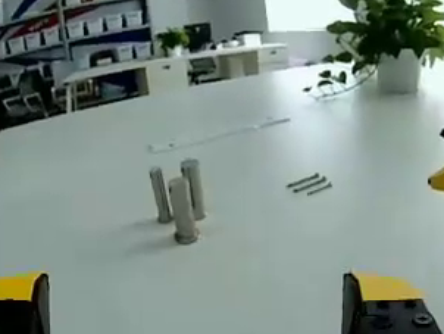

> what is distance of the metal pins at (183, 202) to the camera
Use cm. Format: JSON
{"result_cm": 29.0}
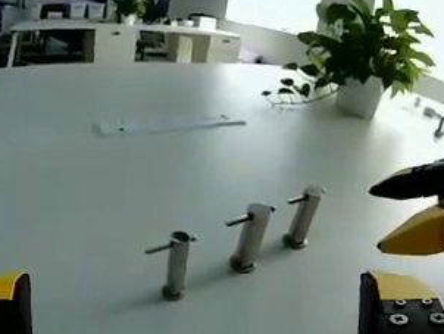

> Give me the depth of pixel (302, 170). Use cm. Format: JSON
{"result_cm": 48.7}
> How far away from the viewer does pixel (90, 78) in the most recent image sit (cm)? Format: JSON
{"result_cm": 77.6}
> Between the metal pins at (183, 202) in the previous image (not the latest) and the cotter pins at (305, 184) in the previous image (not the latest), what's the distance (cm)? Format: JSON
{"result_cm": 17.7}
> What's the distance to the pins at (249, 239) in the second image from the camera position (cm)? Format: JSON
{"result_cm": 26.0}
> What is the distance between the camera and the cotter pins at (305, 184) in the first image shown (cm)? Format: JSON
{"result_cm": 39.3}
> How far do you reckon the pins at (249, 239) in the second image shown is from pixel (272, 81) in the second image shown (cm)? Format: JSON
{"result_cm": 93.7}
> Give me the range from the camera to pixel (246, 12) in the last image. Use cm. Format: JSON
{"result_cm": 387.0}
